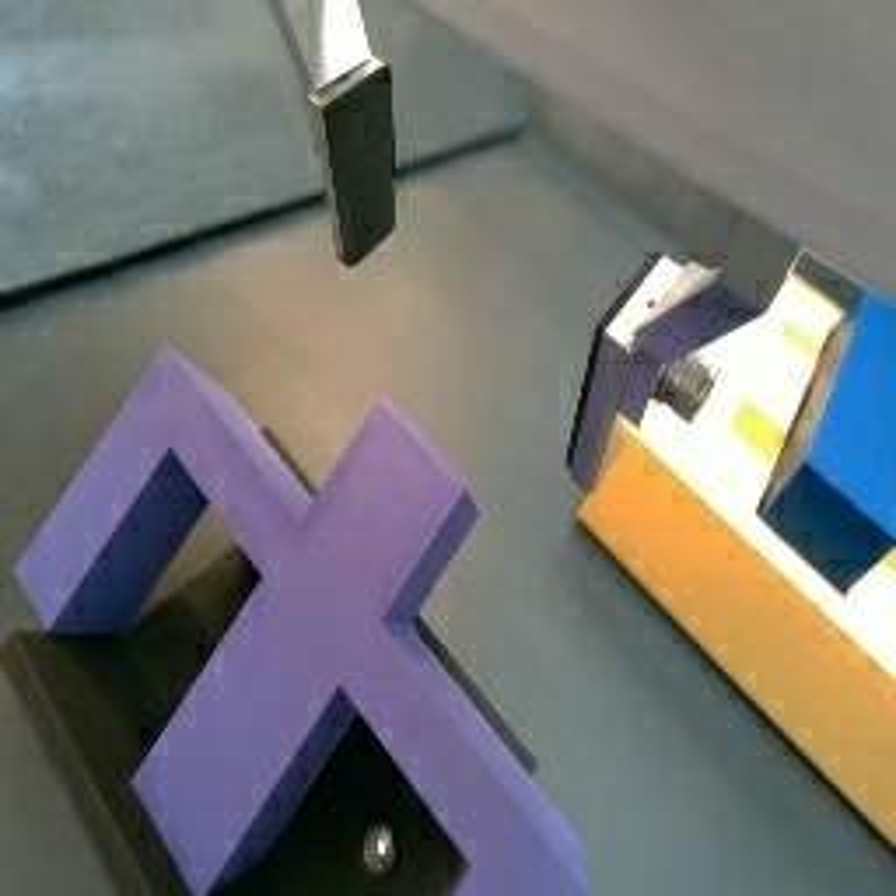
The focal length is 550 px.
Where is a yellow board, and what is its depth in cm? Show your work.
Location: (775, 645)
Edge pixels: (722, 664), (797, 591)
Size in pixels = sqrt((797 - 722)^2 + (664 - 591)^2) = 105 px
Real size ≈ 4.4 cm
Depth = focal length * real size / size in pixels = 550 * 4.4 / 105 = 23.0 cm
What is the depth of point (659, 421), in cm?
24.6
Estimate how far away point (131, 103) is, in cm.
28.5
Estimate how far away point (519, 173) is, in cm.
48.5
